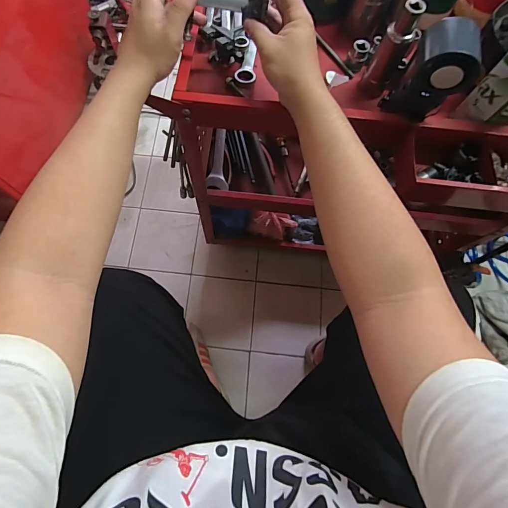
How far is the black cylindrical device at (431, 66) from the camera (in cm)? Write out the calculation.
Edge pixels: (471, 20), (411, 120)
Physical size ≈ 13.8 cm
Size in pixels = √((471 − 411)² + (120 − 20)²) = 117 px
Focal length ≈ 350 px
Depth = focal length × physical size ÷ size in pixels = 350 × 13.8 ÷ 117 = 41.3 cm
